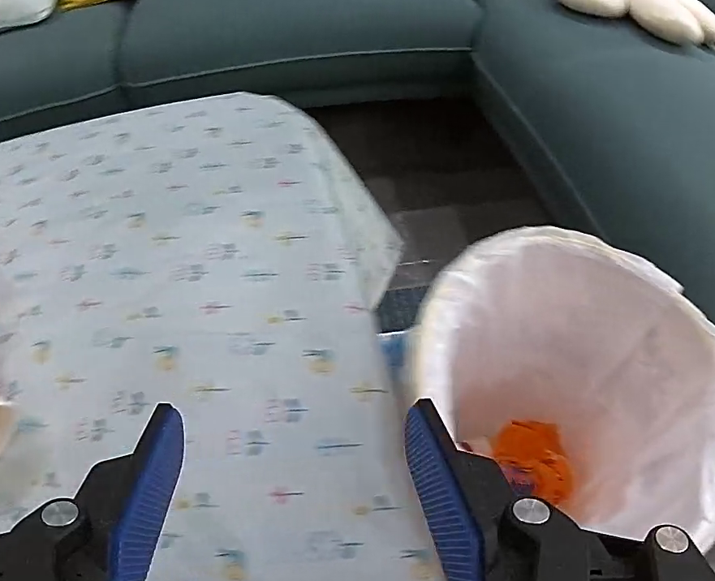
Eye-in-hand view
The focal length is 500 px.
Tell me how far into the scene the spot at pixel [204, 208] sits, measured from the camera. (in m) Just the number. 0.397
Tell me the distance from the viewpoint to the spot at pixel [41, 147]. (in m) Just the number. 0.453
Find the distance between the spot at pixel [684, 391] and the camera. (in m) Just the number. 0.331
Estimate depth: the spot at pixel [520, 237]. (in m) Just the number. 0.353
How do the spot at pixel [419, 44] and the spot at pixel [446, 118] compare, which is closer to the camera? spot at pixel [419, 44]
